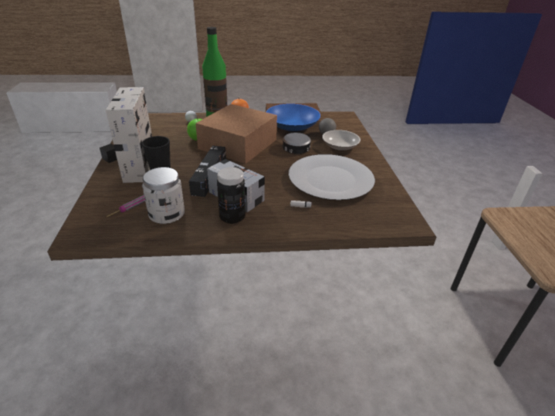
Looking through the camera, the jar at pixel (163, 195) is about 81.7 cm away.
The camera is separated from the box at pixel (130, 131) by 91.8 cm.
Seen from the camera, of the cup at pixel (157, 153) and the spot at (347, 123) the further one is the spot at (347, 123).
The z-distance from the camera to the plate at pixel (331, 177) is 104.6 cm.
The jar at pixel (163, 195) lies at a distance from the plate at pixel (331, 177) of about 45.9 cm.
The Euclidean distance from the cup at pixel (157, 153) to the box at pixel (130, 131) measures 8.2 cm.
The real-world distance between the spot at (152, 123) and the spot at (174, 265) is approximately 82.2 cm.
